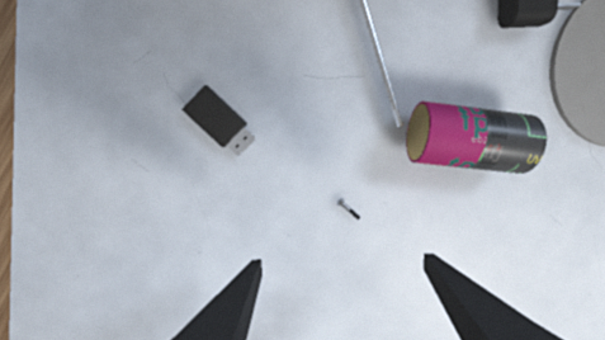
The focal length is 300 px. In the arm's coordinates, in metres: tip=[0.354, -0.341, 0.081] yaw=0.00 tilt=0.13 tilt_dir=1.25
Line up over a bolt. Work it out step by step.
Bolt: at (348, 208)
Going straight down, the gripper lands at: (331, 221)
Error right in the picture ≈ 0.009 m
Error up in the picture ≈ 0.008 m
Picture right, in the arm's axes = (cos(yaw), sin(yaw)) = (cos(0.00), sin(0.00)) = (1.000, 0.000)
Picture up, in the arm's axes = (-sin(yaw), cos(yaw)) = (0.000, 1.000)
Move = error right * picture right + error up * picture up = 0.009 * (1.000, 0.000) + 0.008 * (0.000, 1.000) = (0.009, 0.008) m
Target = tip + move = (0.354, -0.341) + (0.009, 0.008) = (0.363, -0.333) m
Distance to move = sqrt(0.009^2 + 0.008^2) = 0.012 m
Lined up before the move (within 0.02 m)? 0.012 < 0.02, so yes
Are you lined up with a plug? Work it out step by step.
Plug: at (218, 121)
Going straight down, the gripper lands at: (331, 221)
Error right in the picture ≈ -0.061 m
Error up in the picture ≈ 0.060 m
Picture right, in the arm's axes = (cos(yaw), sin(yaw)) = (cos(0.00), sin(0.00)) = (1.000, 0.000)
Picture up, in the arm's axes = (-sin(yaw), cos(yaw)) = (0.000, 1.000)
Move = error right * picture right + error up * picture up = -0.061 * (1.000, 0.000) + 0.060 * (0.000, 1.000) = (-0.061, 0.060) m
Target = tip + move = (0.354, -0.341) + (-0.061, 0.060) = (0.293, -0.281) m
Distance to move = sqrt((-0.061)^2 + 0.060^2) = 0.086 m
Lined up (within 0.02 m)? 0.086 >= 0.02, so no
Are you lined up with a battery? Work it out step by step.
Battery: at (474, 138)
Going straight down, the gripper lands at: (331, 221)
Error right in the picture ≈ 0.068 m
Error up in the picture ≈ 0.049 m
Picture right, in the arm's axes = (cos(yaw), sin(yaw)) = (cos(0.00), sin(0.00)) = (1.000, 0.000)
Picture up, in the arm's axes = (-sin(yaw), cos(yaw)) = (0.000, 1.000)
Move = error right * picture right + error up * picture up = 0.068 * (1.000, 0.000) + 0.049 * (0.000, 1.000) = (0.068, 0.049) m
Target = tip + move = (0.354, -0.341) + (0.068, 0.049) = (0.422, -0.292) m
Distance to move = sqrt(0.068^2 + 0.049^2) = 0.084 m
Lined up (within 0.02 m)? 0.084 >= 0.02, so no
